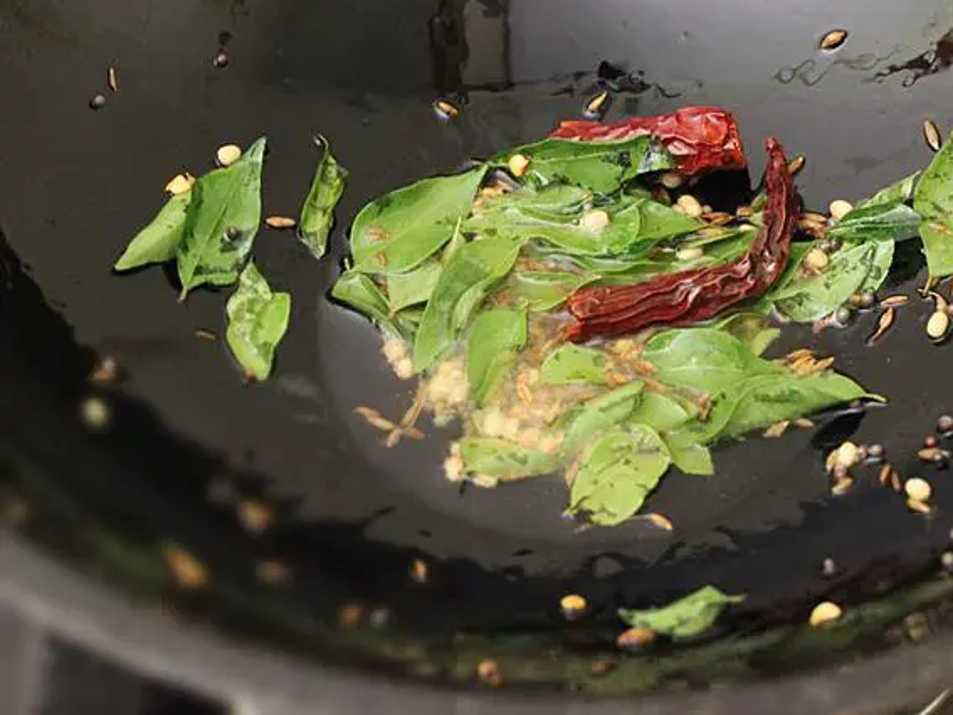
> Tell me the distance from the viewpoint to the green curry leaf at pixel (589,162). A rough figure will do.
355 mm
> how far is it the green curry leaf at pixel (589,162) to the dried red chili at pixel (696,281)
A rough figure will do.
35 mm
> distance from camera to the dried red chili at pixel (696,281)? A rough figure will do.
340 mm
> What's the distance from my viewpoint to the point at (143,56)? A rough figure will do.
342 mm
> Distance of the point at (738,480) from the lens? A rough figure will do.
326 mm
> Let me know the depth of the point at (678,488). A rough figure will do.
324 mm
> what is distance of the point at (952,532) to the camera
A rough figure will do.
307 mm
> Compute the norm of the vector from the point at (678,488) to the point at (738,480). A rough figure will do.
11 mm
